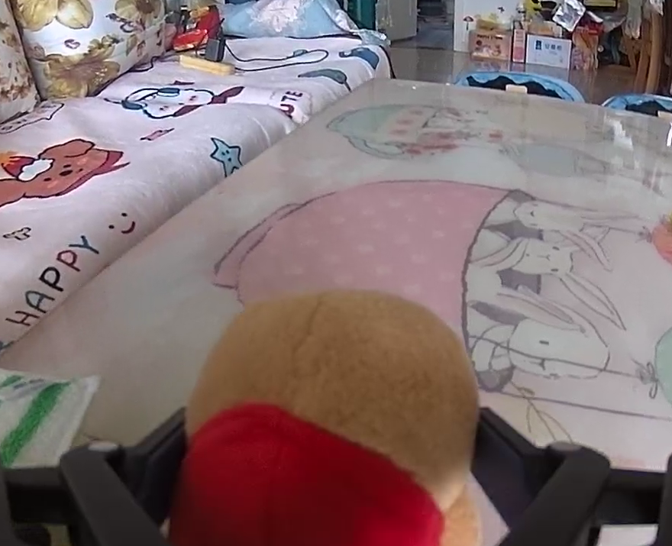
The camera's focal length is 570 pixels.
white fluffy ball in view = No
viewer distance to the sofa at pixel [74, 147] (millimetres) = 888
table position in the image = [570, 224]
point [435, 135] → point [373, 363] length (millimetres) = 531
